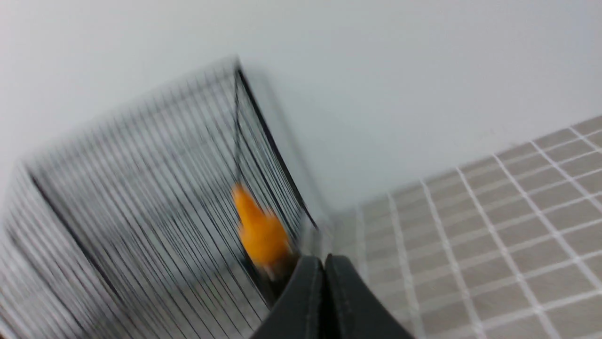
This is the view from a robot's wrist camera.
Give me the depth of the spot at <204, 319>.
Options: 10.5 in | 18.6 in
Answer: 18.6 in
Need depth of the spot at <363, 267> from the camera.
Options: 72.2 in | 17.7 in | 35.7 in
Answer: 17.7 in
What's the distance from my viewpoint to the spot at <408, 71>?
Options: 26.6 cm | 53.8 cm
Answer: 53.8 cm
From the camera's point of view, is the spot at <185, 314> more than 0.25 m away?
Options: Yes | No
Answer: Yes
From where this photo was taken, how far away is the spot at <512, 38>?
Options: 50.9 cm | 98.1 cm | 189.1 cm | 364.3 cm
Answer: 50.9 cm
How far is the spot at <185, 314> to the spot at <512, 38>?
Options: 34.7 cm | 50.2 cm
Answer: 50.2 cm
